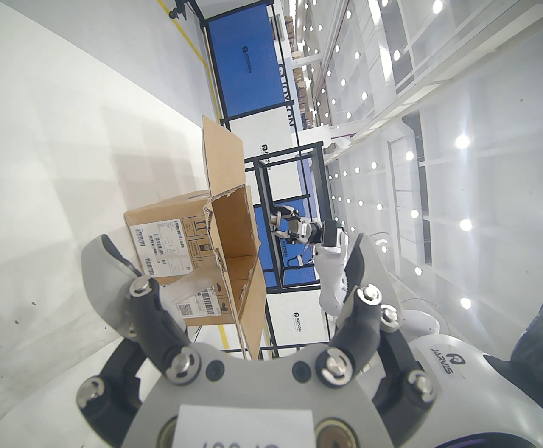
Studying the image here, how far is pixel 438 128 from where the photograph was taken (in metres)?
3.479

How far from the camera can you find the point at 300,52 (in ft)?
14.273

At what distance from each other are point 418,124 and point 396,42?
157.0 centimetres

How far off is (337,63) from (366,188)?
3.158 metres

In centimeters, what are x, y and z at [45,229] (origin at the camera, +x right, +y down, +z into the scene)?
(-25.2, 0.2, 22.3)

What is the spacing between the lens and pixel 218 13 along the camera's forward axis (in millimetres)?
2869

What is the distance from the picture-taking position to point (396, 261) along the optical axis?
4.958m

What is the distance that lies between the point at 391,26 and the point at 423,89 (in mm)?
1335

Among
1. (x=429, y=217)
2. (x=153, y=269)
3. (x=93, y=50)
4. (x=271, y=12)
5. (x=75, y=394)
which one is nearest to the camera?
(x=75, y=394)

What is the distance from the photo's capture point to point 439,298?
3.981 m

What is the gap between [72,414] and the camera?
20.5cm

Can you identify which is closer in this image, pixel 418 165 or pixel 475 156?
pixel 475 156

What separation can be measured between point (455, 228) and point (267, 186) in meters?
4.144

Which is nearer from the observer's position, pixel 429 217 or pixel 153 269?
pixel 153 269

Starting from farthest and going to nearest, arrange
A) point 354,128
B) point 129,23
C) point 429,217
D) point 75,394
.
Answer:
point 354,128
point 429,217
point 129,23
point 75,394

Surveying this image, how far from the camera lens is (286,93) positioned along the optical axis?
2.992 metres

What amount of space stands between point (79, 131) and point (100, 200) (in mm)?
104

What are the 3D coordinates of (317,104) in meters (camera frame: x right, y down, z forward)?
(1.512, -3.248, 5.240)

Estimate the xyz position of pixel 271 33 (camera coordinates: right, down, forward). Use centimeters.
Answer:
(17.2, -286.6, 284.5)

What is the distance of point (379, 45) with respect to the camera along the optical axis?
3613 mm

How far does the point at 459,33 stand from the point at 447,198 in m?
2.579

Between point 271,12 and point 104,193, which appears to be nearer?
point 104,193

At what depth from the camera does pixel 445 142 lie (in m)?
3.418
